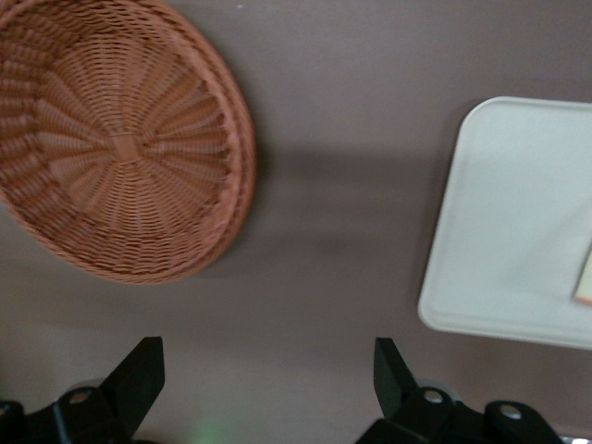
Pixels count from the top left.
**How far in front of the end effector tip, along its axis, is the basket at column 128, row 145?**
Along where the gripper points, the separation between its tips and the basket at column 128, row 145 is 24.3 cm.

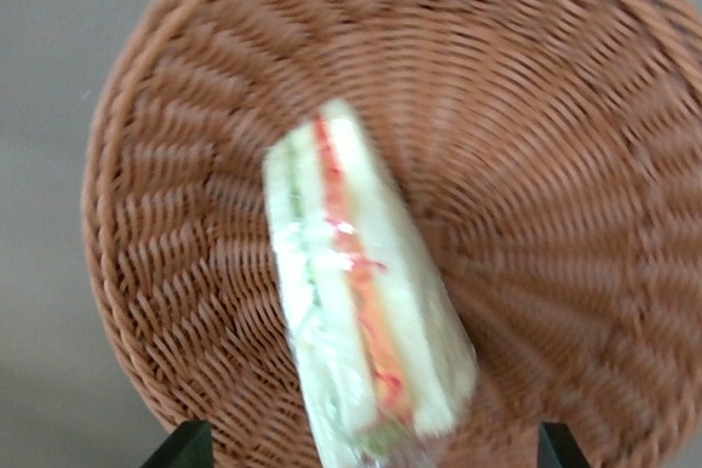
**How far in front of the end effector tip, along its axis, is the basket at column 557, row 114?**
Along where the gripper points, the separation between its tips and the basket at column 557, row 114 is 10.8 cm.

